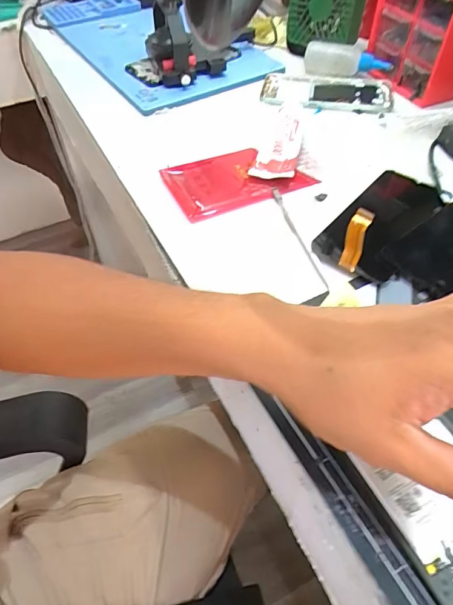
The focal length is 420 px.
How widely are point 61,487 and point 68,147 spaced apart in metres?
0.623

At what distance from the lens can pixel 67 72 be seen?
1.873ft

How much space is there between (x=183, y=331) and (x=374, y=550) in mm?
158

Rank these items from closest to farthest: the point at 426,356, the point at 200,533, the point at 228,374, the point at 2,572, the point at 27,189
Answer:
the point at 426,356 < the point at 228,374 < the point at 2,572 < the point at 200,533 < the point at 27,189

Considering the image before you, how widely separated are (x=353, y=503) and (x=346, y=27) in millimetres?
589

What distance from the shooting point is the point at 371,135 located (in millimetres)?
484

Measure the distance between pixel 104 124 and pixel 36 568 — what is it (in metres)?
0.537

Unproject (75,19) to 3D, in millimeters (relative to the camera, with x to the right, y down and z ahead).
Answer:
(-235, -440, 656)

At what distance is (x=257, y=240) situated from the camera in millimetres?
782

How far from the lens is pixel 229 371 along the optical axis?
0.228 metres

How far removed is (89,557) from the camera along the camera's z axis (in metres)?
0.389

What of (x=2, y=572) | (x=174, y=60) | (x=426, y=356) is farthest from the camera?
(x=174, y=60)

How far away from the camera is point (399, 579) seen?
221 mm

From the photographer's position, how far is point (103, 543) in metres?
0.398

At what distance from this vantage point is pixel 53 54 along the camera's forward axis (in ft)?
1.965

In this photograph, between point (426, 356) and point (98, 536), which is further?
point (98, 536)

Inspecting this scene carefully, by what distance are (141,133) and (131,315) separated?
1.330 feet

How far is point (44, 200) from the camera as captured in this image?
1.333 m

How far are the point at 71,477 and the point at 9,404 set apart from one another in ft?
0.329

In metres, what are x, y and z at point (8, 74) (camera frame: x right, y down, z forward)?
(-0.346, -0.361, 0.670)

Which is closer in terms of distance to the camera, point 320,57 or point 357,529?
point 357,529

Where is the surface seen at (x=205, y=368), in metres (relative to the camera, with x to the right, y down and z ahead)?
(-0.012, 0.037, 0.238)

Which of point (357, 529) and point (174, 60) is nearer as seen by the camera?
point (357, 529)
